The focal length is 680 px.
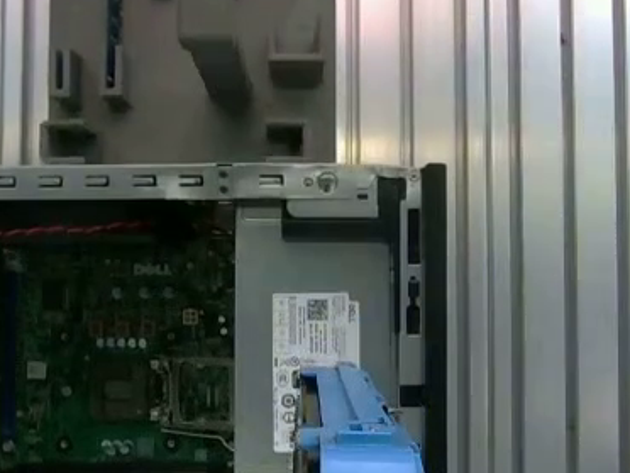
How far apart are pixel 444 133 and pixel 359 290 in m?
0.212

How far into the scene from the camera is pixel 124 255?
46.8 cm

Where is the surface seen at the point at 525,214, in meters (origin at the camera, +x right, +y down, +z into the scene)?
(0.155, -0.016, 0.497)

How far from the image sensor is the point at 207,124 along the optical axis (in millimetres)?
488

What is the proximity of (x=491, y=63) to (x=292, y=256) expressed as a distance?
26.4cm

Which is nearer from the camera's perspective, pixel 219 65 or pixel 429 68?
pixel 219 65

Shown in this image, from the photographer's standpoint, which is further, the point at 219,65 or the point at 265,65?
the point at 265,65

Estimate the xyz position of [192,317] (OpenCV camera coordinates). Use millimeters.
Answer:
(-84, 56, 457)

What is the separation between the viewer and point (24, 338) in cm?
46.4

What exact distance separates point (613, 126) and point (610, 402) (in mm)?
204

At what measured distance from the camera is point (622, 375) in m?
0.490

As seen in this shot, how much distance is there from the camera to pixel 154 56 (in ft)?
1.610

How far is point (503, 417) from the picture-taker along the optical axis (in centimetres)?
48.6

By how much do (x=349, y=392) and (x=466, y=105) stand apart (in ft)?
1.199

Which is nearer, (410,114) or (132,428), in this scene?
(132,428)

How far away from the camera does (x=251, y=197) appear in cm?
32.1

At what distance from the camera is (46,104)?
1.627 feet

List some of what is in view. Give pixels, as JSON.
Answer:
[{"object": "grey tray", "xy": [187, 56]}]
